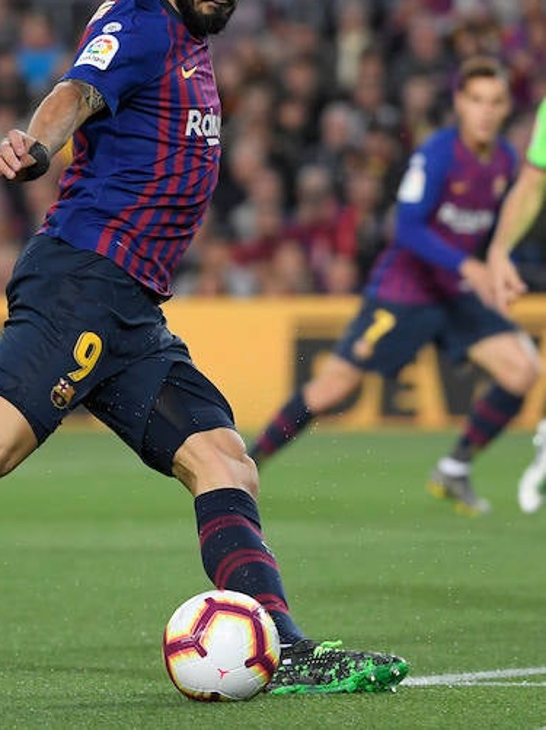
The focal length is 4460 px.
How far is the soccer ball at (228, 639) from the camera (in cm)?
1145.3
